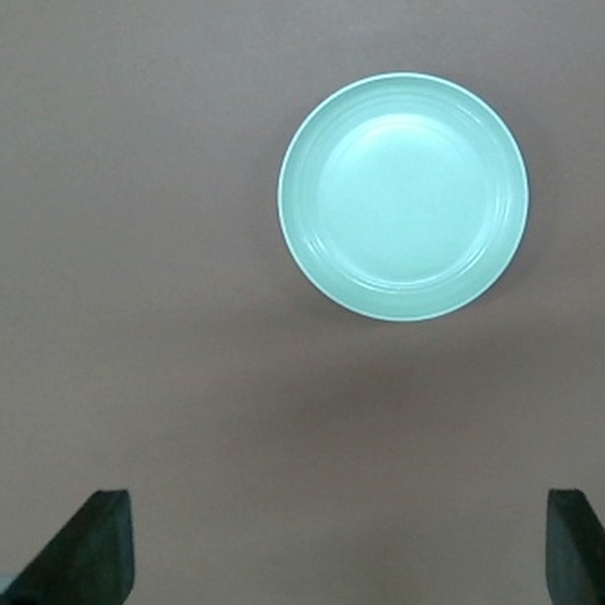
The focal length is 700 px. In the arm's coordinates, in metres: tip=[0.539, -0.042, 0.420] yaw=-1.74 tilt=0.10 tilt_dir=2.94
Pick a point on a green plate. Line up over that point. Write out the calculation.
Green plate: pixel (403, 176)
Going straight down, the gripper lands at: (374, 220)
Error right in the picture ≈ 0.024 m
Error up in the picture ≈ 0.036 m
Picture right, in the arm's axes = (cos(yaw), sin(yaw)) = (cos(-1.74), sin(-1.74)) = (-0.168, -0.986)
Picture up, in the arm's axes = (-sin(yaw), cos(yaw)) = (0.986, -0.168)
Move = error right · picture right + error up · picture up = 0.024 · (-0.168, -0.986) + 0.036 · (0.986, -0.168) = (0.031, -0.030) m
Goal = tip + move = (0.539, -0.042) + (0.031, -0.030) = (0.570, -0.072) m
Distance to move = √(0.031² + (-0.030)²) = 0.043 m
Lined up to begin with (within 0.02 m)? 0.043 ≥ 0.02, so no
